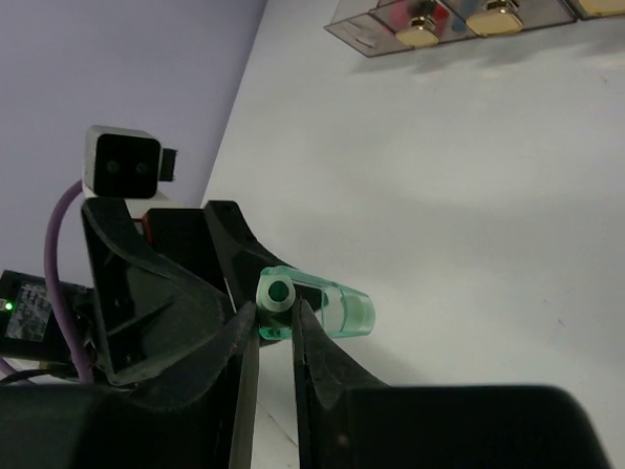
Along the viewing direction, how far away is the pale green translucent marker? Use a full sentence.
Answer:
The depth at the pale green translucent marker is 17.9 centimeters.
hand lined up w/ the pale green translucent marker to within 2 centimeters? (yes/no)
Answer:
no
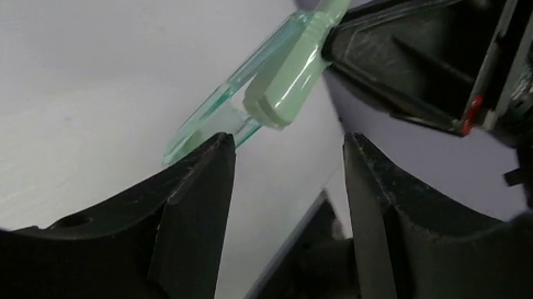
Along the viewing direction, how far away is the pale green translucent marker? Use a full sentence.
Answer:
The depth at the pale green translucent marker is 15.7 centimeters.
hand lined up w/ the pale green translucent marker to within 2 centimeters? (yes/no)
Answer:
yes
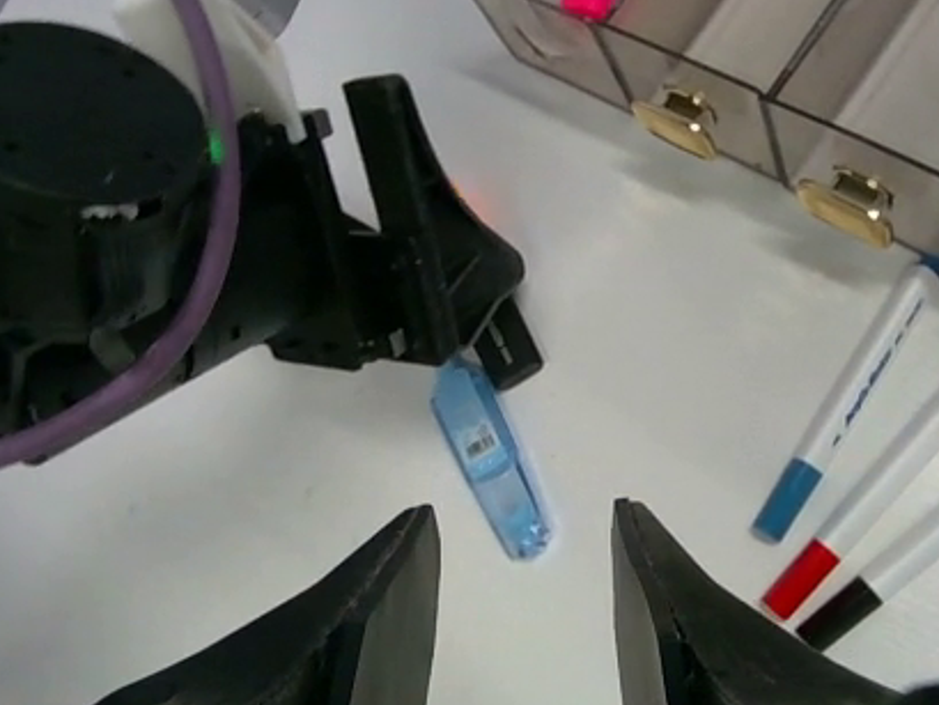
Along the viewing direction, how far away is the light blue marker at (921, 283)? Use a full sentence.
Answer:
The depth at the light blue marker at (921, 283) is 33.7 centimeters.
